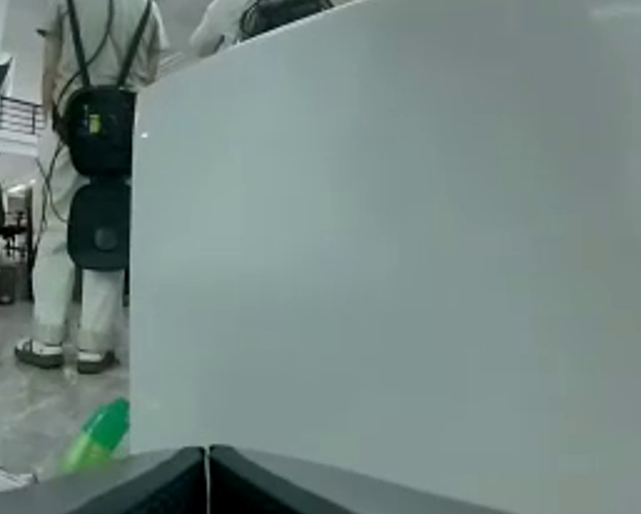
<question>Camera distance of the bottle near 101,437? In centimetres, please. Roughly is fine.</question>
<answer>24 centimetres</answer>
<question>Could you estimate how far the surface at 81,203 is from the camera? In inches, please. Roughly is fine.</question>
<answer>39 inches</answer>
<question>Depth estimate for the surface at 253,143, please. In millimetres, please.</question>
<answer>314 millimetres</answer>
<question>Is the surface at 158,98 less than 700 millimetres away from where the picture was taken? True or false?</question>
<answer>true</answer>
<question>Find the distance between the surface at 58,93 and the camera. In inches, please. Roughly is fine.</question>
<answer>38 inches</answer>
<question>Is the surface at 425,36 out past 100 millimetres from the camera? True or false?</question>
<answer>true</answer>
